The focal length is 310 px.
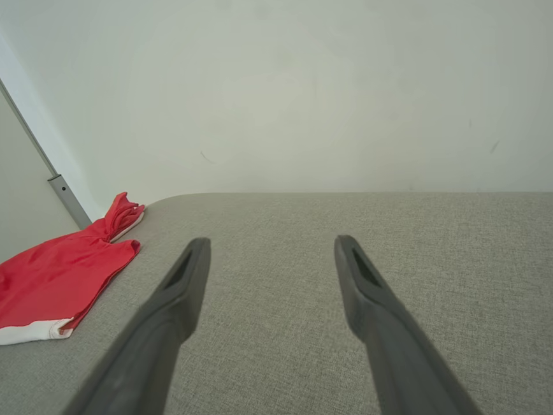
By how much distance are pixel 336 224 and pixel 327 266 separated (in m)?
0.071

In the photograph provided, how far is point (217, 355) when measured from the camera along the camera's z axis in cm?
22.3

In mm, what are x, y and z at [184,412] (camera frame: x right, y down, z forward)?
(-58, 130, 195)

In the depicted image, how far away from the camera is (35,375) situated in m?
0.269

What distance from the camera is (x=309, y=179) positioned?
598 mm

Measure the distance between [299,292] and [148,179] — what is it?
72.5cm

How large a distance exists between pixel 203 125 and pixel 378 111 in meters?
0.366

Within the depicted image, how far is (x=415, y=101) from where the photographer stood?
0.447 metres

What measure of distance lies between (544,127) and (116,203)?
0.613m

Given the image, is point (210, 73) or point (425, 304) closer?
point (425, 304)

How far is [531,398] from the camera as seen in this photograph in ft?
0.476

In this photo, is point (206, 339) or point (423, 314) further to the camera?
point (206, 339)

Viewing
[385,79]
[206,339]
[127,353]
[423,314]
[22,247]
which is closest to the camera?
[127,353]

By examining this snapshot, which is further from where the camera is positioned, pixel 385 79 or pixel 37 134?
pixel 37 134

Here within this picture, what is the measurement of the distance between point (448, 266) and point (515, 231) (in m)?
0.075

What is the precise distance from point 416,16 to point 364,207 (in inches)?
10.40

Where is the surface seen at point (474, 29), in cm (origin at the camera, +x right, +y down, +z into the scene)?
(24.5, -22.1, 37.4)

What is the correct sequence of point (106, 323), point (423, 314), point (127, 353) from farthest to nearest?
point (106, 323) → point (423, 314) → point (127, 353)

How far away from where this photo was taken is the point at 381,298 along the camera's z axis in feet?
0.255

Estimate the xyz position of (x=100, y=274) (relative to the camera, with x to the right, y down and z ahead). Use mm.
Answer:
(-212, 81, 377)

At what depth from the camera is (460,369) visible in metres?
0.167

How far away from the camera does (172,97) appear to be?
674mm

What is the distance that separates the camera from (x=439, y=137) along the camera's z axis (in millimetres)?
453
